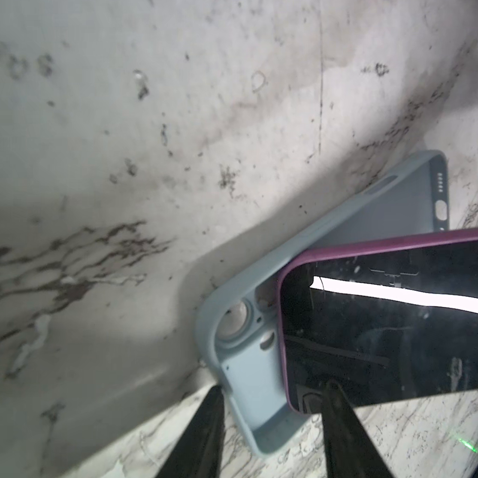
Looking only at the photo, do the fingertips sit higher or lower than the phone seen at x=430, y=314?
Lower.

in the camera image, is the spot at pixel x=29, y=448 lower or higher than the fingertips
Lower.

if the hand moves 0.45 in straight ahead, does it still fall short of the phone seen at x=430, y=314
Yes.

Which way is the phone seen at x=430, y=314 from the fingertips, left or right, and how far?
6.0 cm right.

